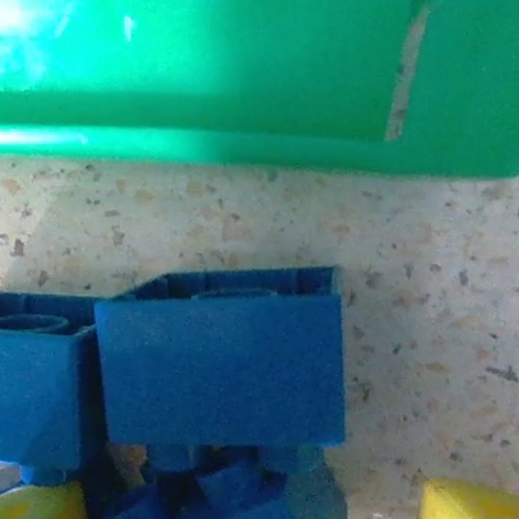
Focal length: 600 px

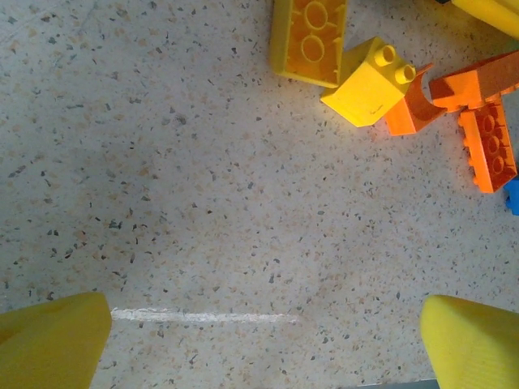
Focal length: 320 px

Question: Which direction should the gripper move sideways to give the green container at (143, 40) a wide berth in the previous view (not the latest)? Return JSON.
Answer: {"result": "right"}

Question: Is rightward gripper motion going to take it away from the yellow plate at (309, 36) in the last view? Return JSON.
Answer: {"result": false}

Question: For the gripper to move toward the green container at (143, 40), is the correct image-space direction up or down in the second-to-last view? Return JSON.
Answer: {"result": "up"}

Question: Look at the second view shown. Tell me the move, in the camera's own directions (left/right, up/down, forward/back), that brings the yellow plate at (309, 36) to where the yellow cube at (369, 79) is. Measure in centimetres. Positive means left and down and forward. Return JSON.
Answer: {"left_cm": -3.2, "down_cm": 1.6, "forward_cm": 1.2}

